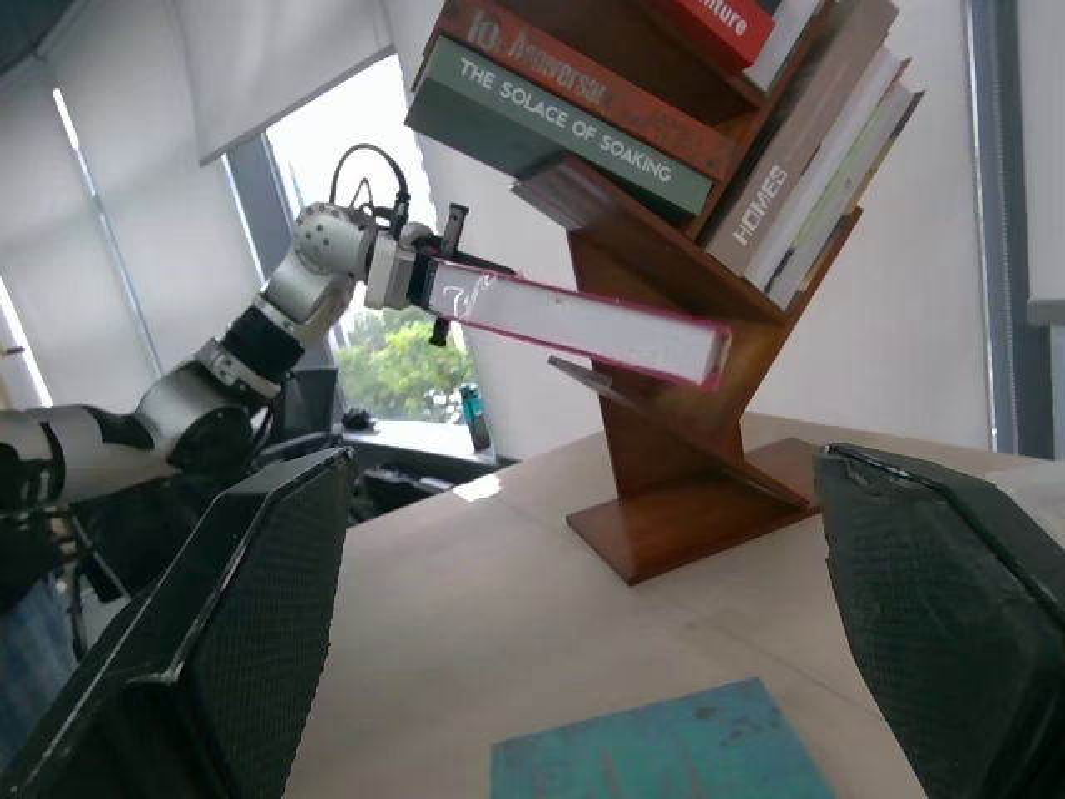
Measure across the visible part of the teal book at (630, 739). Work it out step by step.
True size ≈ 15.5 cm
Edges: (511, 739), (799, 739)
Size in the image = 799 − 511 = 288 px
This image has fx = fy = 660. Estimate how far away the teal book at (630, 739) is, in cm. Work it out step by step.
Distance = focal length × true size ÷ size in the image = 660 × 15.5 ÷ 288 = 35.5 cm
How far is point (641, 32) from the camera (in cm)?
46.3
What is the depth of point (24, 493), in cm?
44.2
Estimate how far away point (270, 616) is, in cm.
7.0
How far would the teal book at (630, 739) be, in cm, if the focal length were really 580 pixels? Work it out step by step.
Distance = focal length × true size ÷ size in the image = 580 × 15.5 ÷ 288 = 31.2 cm
